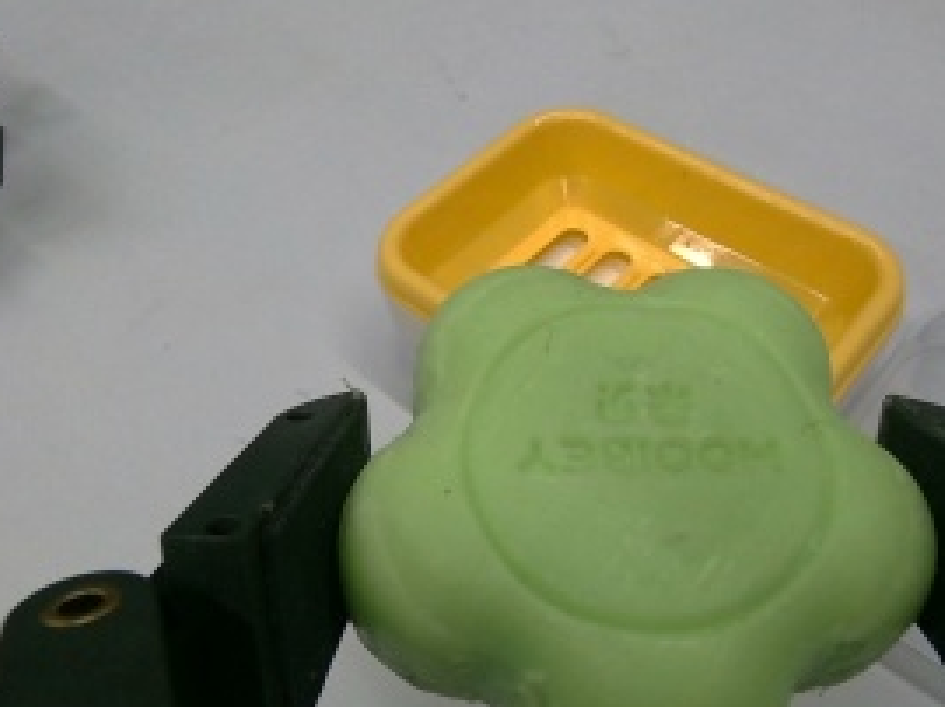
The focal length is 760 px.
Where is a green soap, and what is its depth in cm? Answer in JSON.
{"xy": [635, 540], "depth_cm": 6.8}
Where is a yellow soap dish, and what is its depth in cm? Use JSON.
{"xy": [586, 197], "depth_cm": 25.8}
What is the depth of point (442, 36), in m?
0.336
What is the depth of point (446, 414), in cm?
7.6
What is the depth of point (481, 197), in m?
0.240
